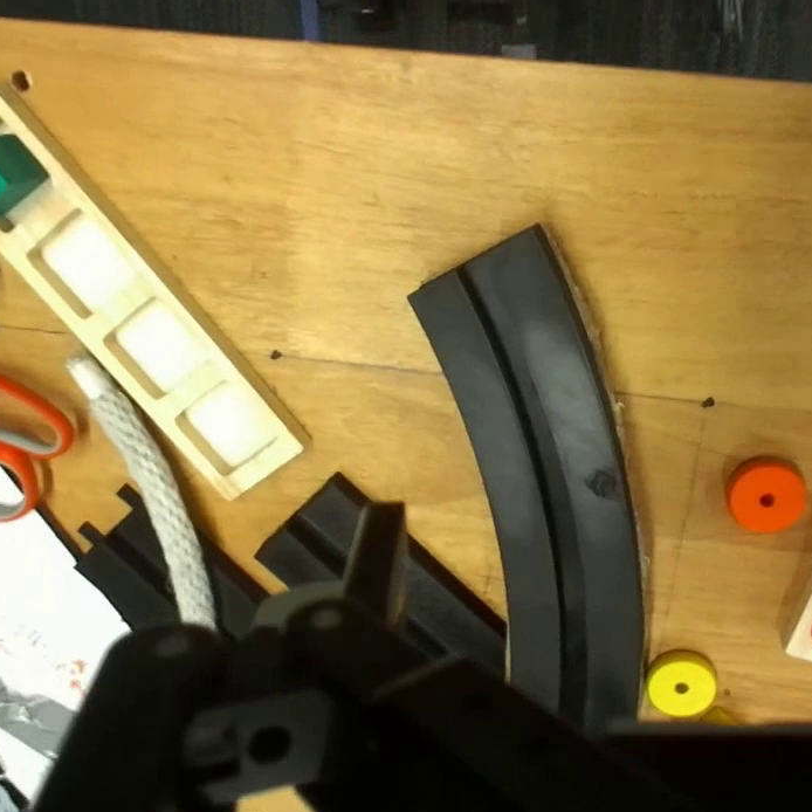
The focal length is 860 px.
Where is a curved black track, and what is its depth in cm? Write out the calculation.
Position in the image: (544, 463)
Edges: (487, 500), (625, 463)
Size in the image = √((625 − 487)² + (500 − 463)²) = 143 px
Actual size ≈ 6.6 cm
Depth = focal length × actual size / size in the image = 860 × 6.6 / 143 = 39.7 cm
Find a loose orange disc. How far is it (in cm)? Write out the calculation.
Position in the image: (765, 495)
Edges: (726, 495), (806, 495)
Size in the image = 806 − 726 = 80 px
Actual size ≈ 3.8 cm
Depth = focal length × actual size / size in the image = 860 × 3.8 / 80 = 40.9 cm
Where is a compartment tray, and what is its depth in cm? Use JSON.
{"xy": [110, 288], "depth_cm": 42.1}
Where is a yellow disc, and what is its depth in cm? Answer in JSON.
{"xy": [680, 682], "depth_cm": 46.0}
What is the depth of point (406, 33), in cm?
126.4
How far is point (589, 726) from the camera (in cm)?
42.7
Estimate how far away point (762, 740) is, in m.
0.09
